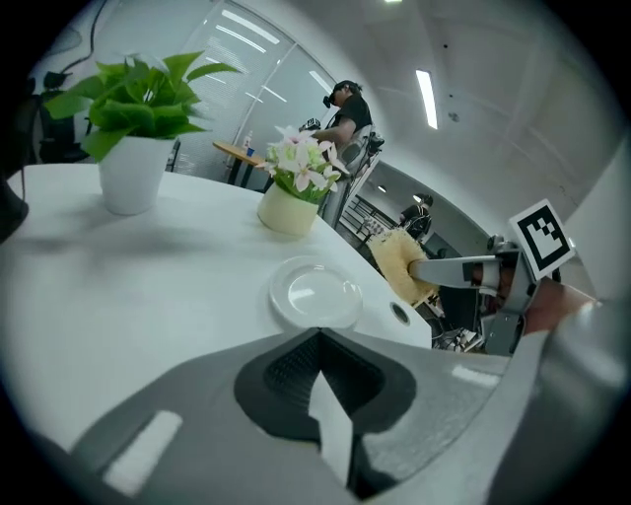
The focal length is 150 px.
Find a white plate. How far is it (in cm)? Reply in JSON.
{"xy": [312, 292], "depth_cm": 19.5}
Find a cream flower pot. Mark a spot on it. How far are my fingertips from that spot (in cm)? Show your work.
Where the fingertips would meet: pixel (326, 321), depth ~ 11.0 cm
Cream flower pot: pixel (281, 213), depth ~ 27.0 cm
Forward = object depth - fingertip depth = 27.0 - 11.0 = 16.0 cm
Right of the fingertips ~ -7.4 cm
Down from the fingertips ~ -12.8 cm
Straight-line distance = sqrt(forward**2 + right**2 + down**2) = sqrt(16.0**2 + (-7.4)**2 + (-12.8)**2) = 21.8 cm
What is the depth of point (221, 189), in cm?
29.6
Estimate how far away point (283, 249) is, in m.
0.251
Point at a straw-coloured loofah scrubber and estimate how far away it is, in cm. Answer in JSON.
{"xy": [395, 250], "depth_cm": 17.1}
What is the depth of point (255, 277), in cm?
17.0
